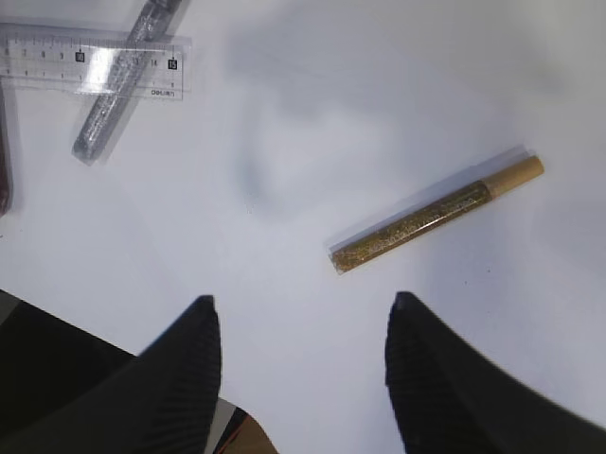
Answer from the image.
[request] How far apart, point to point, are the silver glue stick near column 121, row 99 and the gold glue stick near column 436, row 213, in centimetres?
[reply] The straight-line distance between the silver glue stick near column 121, row 99 and the gold glue stick near column 436, row 213 is 18.9 centimetres.
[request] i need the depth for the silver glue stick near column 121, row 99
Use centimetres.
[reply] Looking through the camera, the silver glue stick near column 121, row 99 is about 26.3 centimetres away.
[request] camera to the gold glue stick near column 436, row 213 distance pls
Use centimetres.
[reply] The gold glue stick near column 436, row 213 appears at a camera distance of 26.7 centimetres.
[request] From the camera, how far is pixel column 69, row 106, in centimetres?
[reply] The range from the camera to pixel column 69, row 106 is 27.1 centimetres.
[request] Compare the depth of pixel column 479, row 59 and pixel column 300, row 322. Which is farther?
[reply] Between pixel column 300, row 322 and pixel column 479, row 59, the one that lies farther from the camera is pixel column 300, row 322.
